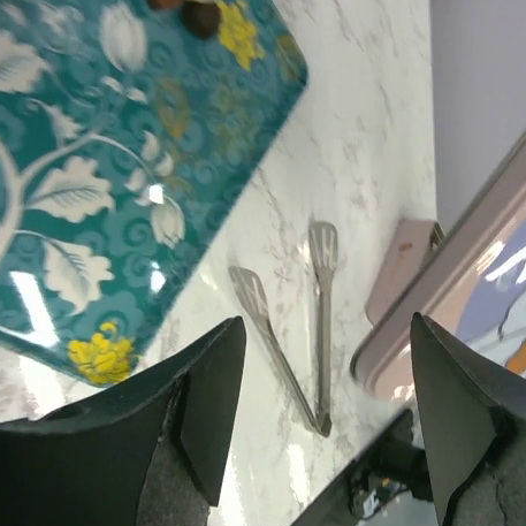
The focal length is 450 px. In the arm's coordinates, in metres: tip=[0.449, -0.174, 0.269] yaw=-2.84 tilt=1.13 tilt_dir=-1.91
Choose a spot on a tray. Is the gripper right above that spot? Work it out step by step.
Tray: at (114, 132)
Spot straight below the gripper: (40, 279)
Offset right in the image ~ 0.053 m
Offset up in the image ~ 0.106 m
Image right, in the arm's axes = (cos(yaw), sin(yaw)) = (cos(-2.84), sin(-2.84)) = (-0.955, -0.297)
Image up, in the arm's axes = (-sin(yaw), cos(yaw)) = (0.297, -0.955)
Move = offset right * image right + offset up * image up = 0.053 * (-0.955, -0.297) + 0.106 * (0.297, -0.955) = (-0.019, -0.117) m
Target = tip + move = (0.449, -0.174) + (-0.019, -0.117) = (0.430, -0.291) m
Length of the move = sqrt((-0.019)**2 + (-0.117)**2) = 0.119 m
Lined up (within 0.02 m)? 0.119 >= 0.02, so no
